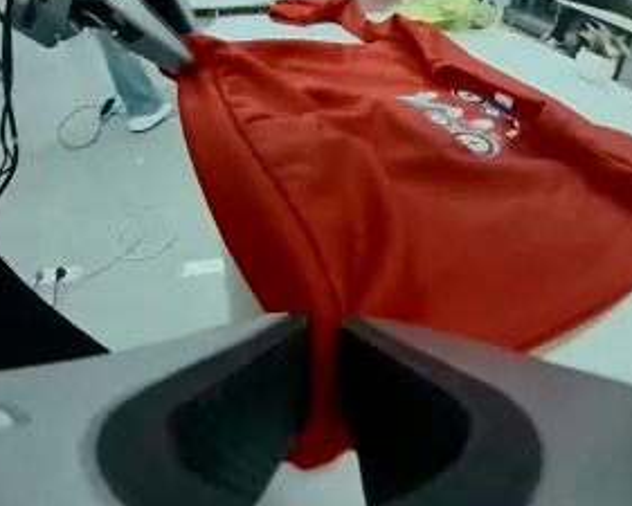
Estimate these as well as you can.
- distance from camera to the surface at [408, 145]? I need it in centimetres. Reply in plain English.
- The surface at [408, 145] sits 21.9 centimetres from the camera.
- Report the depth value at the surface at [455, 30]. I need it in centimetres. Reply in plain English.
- The z-distance from the camera to the surface at [455, 30] is 47.2 centimetres.
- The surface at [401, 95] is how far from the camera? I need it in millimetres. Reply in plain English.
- From the viewpoint of this photo, the surface at [401, 95] is 273 millimetres away.
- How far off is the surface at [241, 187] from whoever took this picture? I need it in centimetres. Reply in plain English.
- In this image, the depth of the surface at [241, 187] is roughly 14.6 centimetres.
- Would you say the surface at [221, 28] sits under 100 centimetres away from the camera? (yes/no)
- Yes
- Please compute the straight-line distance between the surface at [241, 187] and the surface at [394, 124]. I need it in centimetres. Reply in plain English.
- Between the surface at [241, 187] and the surface at [394, 124], the distance is 13.8 centimetres.
